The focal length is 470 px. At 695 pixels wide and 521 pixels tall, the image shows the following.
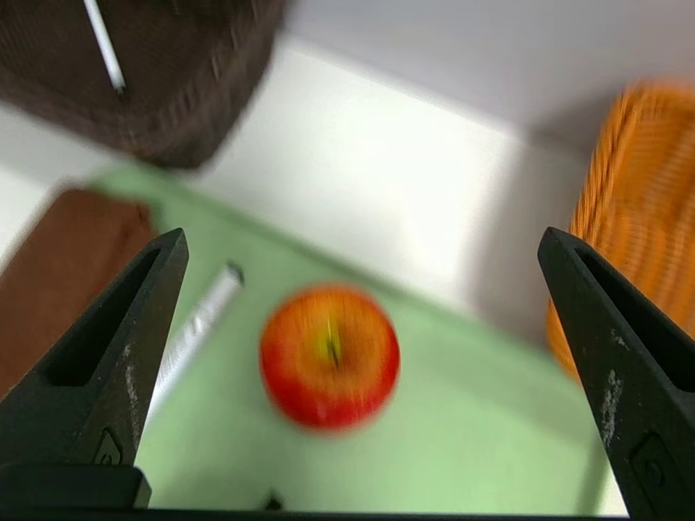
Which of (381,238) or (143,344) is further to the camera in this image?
(381,238)

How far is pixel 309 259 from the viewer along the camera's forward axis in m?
0.336

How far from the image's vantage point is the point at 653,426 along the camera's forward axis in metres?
0.082

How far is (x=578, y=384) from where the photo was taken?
315 millimetres

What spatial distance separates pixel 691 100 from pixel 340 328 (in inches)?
9.78

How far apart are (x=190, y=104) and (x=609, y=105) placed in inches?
11.02

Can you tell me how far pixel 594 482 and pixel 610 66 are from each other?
26.2cm

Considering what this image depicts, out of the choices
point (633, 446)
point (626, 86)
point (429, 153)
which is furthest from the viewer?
point (429, 153)

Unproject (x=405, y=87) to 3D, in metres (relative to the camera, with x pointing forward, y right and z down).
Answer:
(0.403, 0.048, -0.146)

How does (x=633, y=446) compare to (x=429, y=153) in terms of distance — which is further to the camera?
(x=429, y=153)

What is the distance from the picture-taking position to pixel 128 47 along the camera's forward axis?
1.257 ft

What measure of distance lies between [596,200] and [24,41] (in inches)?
17.57

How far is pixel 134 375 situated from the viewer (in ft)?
0.287

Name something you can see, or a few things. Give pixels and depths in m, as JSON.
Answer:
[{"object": "tray", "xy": [469, 449], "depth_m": 0.294}]

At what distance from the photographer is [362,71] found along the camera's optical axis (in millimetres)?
407

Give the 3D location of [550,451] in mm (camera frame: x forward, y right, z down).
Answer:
(298, 126, 119)

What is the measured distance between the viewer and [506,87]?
0.361 m

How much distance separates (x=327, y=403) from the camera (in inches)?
9.02
